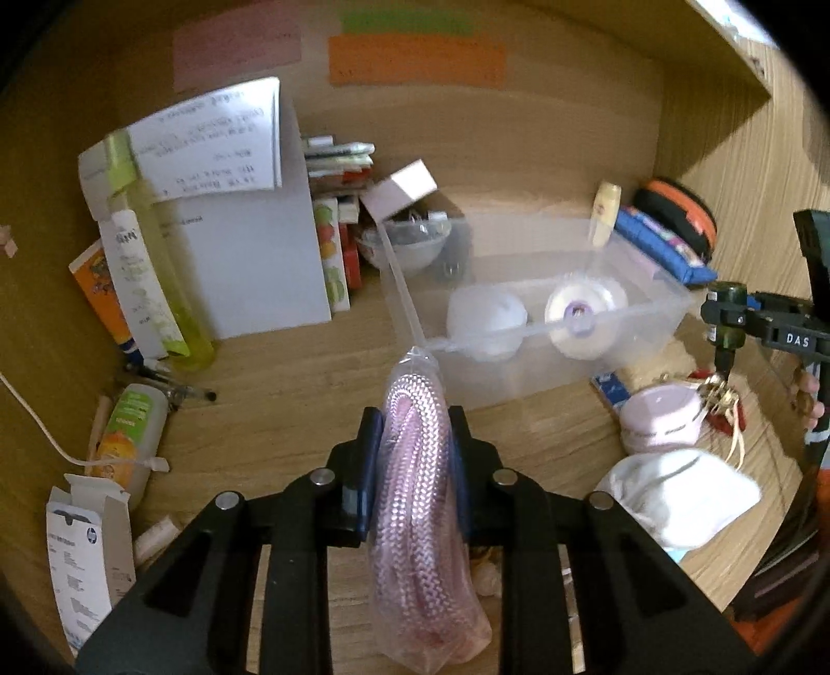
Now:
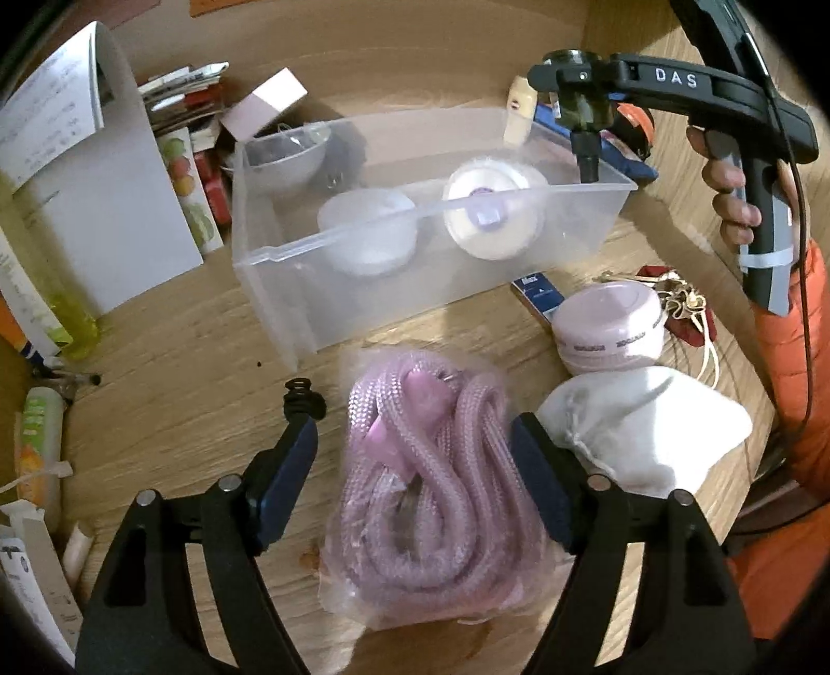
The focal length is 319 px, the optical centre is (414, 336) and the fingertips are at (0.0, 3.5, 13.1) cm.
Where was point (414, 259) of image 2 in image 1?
[519, 352]
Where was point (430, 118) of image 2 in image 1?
[533, 224]
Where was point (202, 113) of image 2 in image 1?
[350, 190]
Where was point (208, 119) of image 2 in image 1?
[354, 195]
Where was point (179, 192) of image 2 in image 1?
[322, 254]
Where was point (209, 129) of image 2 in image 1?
[354, 204]
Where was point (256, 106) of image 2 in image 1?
[393, 191]
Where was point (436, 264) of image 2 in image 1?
[534, 358]
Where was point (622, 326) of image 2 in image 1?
[670, 419]
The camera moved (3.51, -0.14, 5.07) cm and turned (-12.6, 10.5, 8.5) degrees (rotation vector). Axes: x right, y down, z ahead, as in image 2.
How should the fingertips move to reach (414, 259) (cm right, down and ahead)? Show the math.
In image 1: (519, 352)
Lens distortion: too large to triangulate
Depth ≈ 14.3 cm
Right of the camera = (x − centre x) × depth / focal length = (414 − 414) × 14.3 / 319 = 0.0 cm
Down from the camera = (y − centre y) × depth / focal length = (259 − 336) × 14.3 / 319 = -3.5 cm
Offset = (right, down, depth) − fingertips = (0.0, -3.5, 14.3) − (0.0, 3.5, 13.1) = (0.0, -7.0, 1.2) cm
If I closed now, would that point be between the fingertips? no
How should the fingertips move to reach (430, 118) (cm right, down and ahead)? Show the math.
In image 1: (533, 224)
Lens distortion: too large to triangulate
Depth ≈ 23.1 cm
Right of the camera ≈ 1.4 cm
Down from the camera ≈ -18.9 cm
Offset = (right, down, depth) − fingertips = (1.4, -18.9, 23.1) − (0.0, 3.5, 13.1) = (1.4, -22.4, 10.0) cm
If I closed now, would that point be between the fingertips? no
